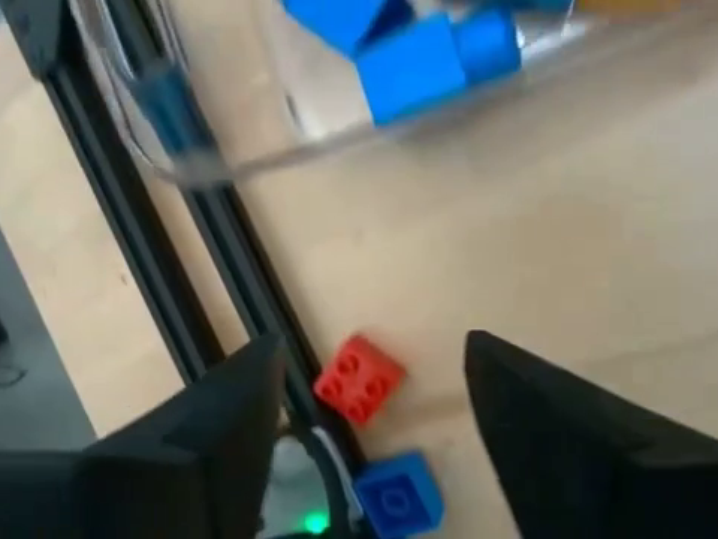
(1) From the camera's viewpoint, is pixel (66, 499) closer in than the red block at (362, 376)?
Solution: yes
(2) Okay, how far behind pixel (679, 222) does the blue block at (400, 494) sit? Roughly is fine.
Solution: Taking pixel (679, 222) as the reference, the blue block at (400, 494) is farther away by 4 cm.
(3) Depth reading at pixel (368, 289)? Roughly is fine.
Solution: From where the picture was taken, pixel (368, 289) is about 24 cm away.
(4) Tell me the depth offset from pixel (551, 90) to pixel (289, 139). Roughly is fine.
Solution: Compared with pixel (551, 90), pixel (289, 139) is farther from the lens by 4 cm.
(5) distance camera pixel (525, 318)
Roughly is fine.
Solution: The camera sees pixel (525, 318) at a depth of 22 cm.
